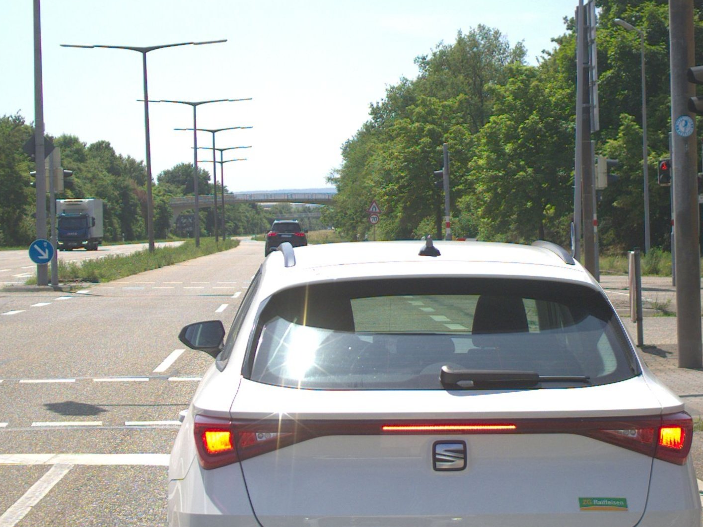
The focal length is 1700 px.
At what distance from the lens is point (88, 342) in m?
21.6

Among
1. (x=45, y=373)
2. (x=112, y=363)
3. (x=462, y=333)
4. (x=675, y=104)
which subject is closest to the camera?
(x=462, y=333)

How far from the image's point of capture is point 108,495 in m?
9.53

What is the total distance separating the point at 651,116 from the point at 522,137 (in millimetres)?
5298

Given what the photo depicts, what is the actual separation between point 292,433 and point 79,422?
28.1 ft

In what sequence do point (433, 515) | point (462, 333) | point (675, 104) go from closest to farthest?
point (433, 515) < point (462, 333) < point (675, 104)

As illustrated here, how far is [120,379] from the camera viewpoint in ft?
54.9

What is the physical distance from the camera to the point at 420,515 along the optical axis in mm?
4755

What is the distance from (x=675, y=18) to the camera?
61487 millimetres

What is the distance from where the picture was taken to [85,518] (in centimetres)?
890

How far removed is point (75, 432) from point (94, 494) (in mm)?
2867

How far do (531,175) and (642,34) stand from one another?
659 centimetres

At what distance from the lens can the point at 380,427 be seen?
4800 mm

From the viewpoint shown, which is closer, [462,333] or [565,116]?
[462,333]

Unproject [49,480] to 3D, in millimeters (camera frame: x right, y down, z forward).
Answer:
(-1787, 1274, 10062)

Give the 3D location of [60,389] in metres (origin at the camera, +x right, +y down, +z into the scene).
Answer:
(-2.68, 1.16, 15.65)

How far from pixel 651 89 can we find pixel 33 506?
5416cm

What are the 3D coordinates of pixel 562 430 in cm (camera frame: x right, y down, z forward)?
(59, 46, 474)

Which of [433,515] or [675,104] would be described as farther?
[675,104]

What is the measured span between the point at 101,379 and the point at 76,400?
1927 mm

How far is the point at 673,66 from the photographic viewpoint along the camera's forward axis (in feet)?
198

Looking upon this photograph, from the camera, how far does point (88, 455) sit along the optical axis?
11.2 m

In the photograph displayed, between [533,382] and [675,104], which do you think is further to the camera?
[675,104]
